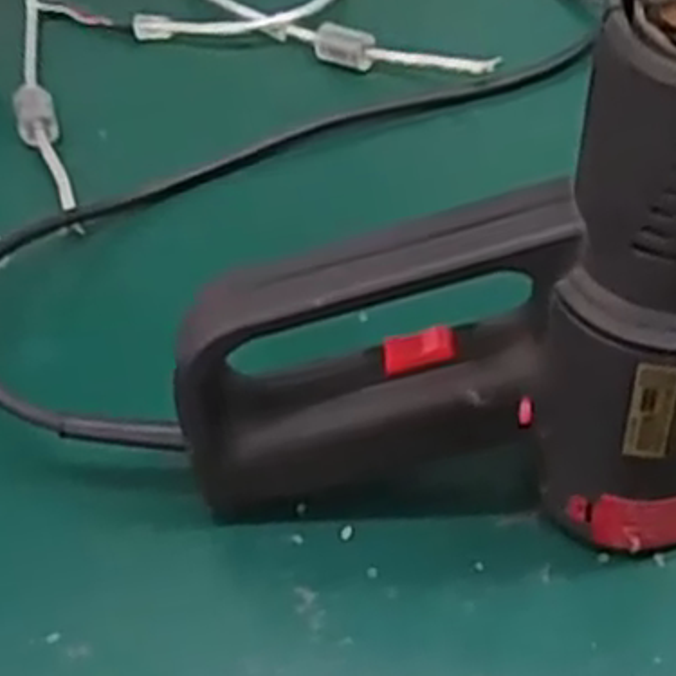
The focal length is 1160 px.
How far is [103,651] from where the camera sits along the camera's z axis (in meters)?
0.37

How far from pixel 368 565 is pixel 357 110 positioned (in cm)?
22.7

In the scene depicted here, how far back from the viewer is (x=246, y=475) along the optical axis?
1.242 feet

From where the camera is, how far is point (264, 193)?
1.677 feet

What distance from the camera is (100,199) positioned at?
0.51 m

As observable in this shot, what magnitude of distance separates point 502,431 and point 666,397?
5.9cm

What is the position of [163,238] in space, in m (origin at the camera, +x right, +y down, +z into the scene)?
(-0.071, -0.039, 0.502)

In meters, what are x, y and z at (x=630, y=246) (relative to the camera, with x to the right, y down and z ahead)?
(0.075, -0.023, 0.294)

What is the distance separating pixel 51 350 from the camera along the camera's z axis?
460 mm

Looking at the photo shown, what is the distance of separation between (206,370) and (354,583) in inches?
3.44

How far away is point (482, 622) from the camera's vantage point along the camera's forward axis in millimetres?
368

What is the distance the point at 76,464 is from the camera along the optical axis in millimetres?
427

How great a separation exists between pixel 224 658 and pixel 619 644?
0.13 metres

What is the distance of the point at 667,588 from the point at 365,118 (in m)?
0.26

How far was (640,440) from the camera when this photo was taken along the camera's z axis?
0.33 m

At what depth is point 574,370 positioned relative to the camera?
32.9 cm

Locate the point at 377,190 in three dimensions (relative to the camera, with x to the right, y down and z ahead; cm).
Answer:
(1.8, -6.1, 50.2)
